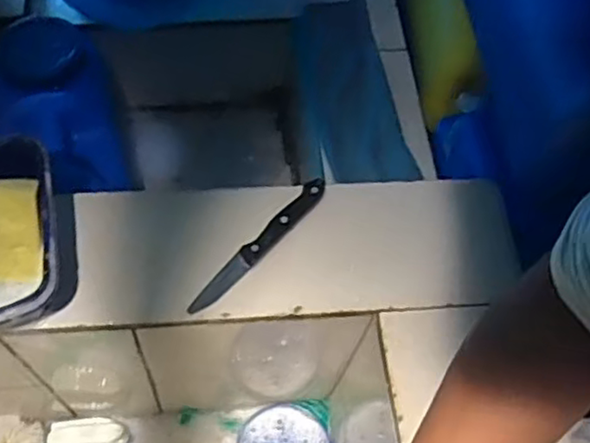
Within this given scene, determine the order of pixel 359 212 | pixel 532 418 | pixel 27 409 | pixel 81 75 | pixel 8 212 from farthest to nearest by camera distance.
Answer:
pixel 81 75 > pixel 27 409 > pixel 359 212 > pixel 8 212 > pixel 532 418

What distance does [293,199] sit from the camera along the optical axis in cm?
64.6

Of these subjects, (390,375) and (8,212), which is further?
(390,375)

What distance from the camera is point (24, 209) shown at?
1.706ft

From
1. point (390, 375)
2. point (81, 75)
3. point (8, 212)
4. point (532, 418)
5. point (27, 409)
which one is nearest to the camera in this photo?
point (532, 418)

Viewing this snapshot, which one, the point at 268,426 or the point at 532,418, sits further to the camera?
the point at 268,426

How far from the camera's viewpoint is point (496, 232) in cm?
65.4

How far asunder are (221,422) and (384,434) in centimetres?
21.8

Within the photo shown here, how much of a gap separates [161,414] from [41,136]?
0.391 meters

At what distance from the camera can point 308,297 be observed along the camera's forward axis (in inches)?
23.48

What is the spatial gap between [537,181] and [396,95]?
0.274 metres

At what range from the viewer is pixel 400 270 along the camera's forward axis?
0.626 m

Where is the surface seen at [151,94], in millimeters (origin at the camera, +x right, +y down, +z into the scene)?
(-243, -211, 1111)

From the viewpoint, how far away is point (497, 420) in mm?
400

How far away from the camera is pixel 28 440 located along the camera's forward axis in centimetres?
81.1

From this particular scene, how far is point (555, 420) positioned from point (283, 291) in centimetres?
26.0

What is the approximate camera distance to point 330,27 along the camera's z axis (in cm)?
99.4

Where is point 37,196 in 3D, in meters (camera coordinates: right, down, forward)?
(-0.207, -0.019, 0.521)

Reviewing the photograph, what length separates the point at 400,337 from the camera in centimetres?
58.9

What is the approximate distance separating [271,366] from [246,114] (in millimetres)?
443

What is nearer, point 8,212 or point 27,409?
point 8,212

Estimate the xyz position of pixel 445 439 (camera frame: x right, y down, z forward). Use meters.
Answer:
(0.090, 0.133, 0.404)

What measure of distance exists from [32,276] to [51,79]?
417 mm
